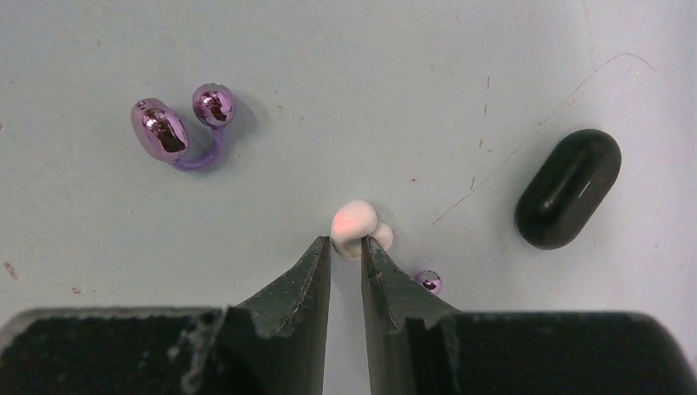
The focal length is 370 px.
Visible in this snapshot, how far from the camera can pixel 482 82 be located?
0.533 ft

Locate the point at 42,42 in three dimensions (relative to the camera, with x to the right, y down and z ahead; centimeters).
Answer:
(-7.9, -4.0, 9.5)

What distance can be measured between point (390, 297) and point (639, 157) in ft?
0.774

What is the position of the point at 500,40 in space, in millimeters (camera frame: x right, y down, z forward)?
(65, -67, 160)

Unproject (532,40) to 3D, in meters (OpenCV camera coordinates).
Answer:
(0.083, -0.071, 0.168)

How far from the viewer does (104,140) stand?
0.108m

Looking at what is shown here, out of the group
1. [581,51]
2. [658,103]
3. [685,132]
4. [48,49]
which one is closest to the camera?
[48,49]

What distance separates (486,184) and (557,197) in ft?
0.113

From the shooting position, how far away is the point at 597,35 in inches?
7.29

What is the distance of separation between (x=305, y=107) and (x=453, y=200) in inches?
3.35

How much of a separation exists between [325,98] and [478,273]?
0.128m

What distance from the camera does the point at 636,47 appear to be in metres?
0.201

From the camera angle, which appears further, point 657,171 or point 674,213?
point 674,213

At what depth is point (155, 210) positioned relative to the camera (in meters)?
0.120

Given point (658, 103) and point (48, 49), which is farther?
point (658, 103)

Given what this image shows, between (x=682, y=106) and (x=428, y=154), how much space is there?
0.201 meters

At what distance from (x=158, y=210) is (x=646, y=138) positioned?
10.84 inches

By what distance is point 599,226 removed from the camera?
0.240 meters

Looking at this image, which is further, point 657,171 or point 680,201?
point 680,201

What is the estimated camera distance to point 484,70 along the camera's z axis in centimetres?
16.1

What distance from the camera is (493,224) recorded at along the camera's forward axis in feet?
0.634

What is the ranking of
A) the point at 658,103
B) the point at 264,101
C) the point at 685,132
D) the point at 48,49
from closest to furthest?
1. the point at 48,49
2. the point at 264,101
3. the point at 658,103
4. the point at 685,132

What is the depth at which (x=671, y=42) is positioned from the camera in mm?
213
